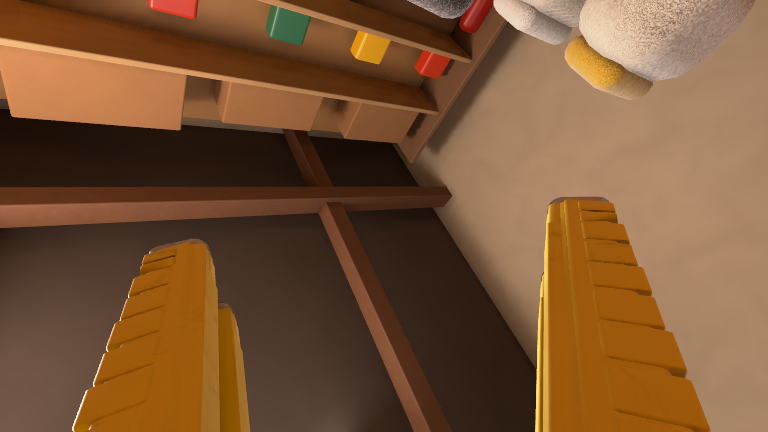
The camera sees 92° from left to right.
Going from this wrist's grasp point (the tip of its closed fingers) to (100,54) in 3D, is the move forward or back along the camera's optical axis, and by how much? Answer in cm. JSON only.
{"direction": "forward", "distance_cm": 150.9}

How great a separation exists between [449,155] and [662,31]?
7.794ft

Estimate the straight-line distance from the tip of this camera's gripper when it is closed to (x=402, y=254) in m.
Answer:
2.837

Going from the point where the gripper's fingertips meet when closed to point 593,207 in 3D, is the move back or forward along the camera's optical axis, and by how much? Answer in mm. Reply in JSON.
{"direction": "back", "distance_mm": 25}

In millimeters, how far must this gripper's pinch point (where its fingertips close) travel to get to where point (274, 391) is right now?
2020

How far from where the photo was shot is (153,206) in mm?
1994

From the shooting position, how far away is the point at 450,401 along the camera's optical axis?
229.2cm

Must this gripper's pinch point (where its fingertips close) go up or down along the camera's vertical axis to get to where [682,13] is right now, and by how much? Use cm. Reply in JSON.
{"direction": "up", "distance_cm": 55.0}

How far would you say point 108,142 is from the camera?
242.1 cm

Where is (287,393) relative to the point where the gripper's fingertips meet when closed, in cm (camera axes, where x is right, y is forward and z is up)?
(-49.2, 175.9, -88.8)

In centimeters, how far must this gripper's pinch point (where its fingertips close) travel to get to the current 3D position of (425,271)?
285.8

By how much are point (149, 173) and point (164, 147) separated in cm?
28.3

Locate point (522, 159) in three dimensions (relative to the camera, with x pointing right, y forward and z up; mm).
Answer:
(1040, 2798, 424)

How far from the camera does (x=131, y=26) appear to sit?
6.188 ft

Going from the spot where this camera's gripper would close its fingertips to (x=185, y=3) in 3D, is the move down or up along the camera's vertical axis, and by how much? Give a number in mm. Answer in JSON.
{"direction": "up", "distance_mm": 1011}

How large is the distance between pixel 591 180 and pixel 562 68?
79.0 cm

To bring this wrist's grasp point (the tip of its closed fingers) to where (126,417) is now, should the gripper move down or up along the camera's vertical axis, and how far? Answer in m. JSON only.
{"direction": "down", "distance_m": 0.018}

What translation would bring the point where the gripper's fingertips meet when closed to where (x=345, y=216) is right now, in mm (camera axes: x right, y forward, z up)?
(-269, 2472, 16)

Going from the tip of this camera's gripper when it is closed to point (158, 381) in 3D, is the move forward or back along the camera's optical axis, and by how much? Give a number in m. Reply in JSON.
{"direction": "back", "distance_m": 0.068}

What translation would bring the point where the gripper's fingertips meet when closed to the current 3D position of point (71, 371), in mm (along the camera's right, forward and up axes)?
(-1325, 1435, -640)
